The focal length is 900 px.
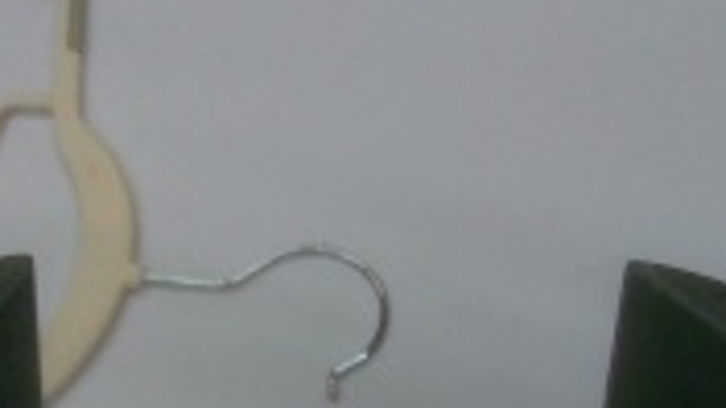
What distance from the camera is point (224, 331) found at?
0.273 meters

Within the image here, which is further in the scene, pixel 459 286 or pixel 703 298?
pixel 459 286

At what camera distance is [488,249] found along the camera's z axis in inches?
11.51

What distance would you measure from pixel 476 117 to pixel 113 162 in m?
0.129

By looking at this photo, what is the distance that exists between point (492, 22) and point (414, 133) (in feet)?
0.209

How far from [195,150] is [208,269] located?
0.052 m

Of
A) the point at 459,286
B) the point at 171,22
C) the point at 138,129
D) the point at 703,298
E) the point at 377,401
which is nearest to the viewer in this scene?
the point at 703,298

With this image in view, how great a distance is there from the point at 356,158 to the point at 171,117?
71mm

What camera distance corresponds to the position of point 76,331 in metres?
0.270

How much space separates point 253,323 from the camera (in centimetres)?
27.4

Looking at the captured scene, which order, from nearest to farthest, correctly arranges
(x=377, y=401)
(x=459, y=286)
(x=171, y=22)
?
(x=377, y=401)
(x=459, y=286)
(x=171, y=22)

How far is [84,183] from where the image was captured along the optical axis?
1.003 ft

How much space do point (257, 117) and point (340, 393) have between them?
0.114 meters

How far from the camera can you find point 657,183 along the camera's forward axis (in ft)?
1.012

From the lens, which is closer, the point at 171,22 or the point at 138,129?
the point at 138,129

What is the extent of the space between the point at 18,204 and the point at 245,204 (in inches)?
3.16

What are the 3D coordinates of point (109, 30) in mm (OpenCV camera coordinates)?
(-103, -70, 357)

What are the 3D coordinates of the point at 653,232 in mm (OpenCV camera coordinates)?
(90, 10, 296)

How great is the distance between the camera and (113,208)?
0.980 ft

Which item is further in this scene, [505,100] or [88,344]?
[505,100]

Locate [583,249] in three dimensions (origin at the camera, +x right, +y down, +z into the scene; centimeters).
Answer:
(6.8, 1.5, 29.3)

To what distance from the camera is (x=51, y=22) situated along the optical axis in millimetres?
361

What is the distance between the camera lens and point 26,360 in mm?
88
